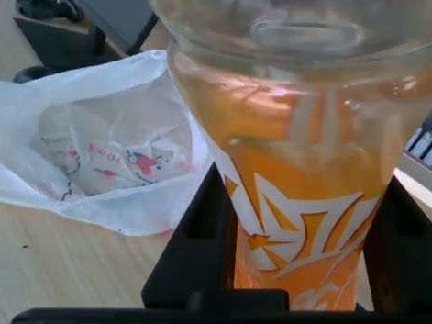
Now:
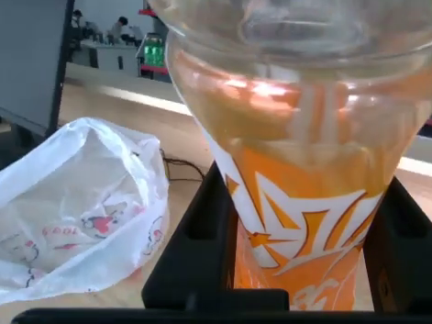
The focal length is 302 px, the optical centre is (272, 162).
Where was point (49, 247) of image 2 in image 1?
[90, 165]
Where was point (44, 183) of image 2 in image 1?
[106, 98]
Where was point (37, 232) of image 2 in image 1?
[83, 145]
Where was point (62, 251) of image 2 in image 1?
[101, 176]
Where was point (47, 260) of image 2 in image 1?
[85, 178]
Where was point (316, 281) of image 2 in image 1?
moved
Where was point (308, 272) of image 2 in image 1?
moved
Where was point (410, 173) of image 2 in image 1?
out of view
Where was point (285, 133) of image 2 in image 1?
moved
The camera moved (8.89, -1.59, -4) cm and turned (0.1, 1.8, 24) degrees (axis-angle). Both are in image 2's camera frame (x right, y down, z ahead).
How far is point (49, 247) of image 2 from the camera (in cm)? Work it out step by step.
Same point in image 1: (90, 165)
Lens distortion: small
Without the rotation = (90, 165) rotated by (-0.1, -1.8, -24) degrees = (95, 243)
Shift in x = 95 - 49 = 46 px
Pixels from centre = 95 - 272 = -177 px
Depth = (focal length · move right - pixels from centre · move ahead) / shift = (302 · 8.89 - (-177) · (-4)) / 46 = (2684.78 - 708) / 46 = 1976.78 / 46 = 43.0 cm
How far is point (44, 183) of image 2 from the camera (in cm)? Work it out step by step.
Same point in image 1: (106, 98)
Lens distortion: small
Without the rotation = (106, 98) rotated by (-0.1, -1.8, -24) degrees = (82, 174)
Shift in x = 82 - 44 = 38 px
Pixels from centre = 82 - 272 = -190 px
Depth = (focal length · move right - pixels from centre · move ahead) / shift = (302 · 8.89 - (-190) · (-4)) / 38 = (2684.78 - 760) / 38 = 1924.78 / 38 = 50.7 cm
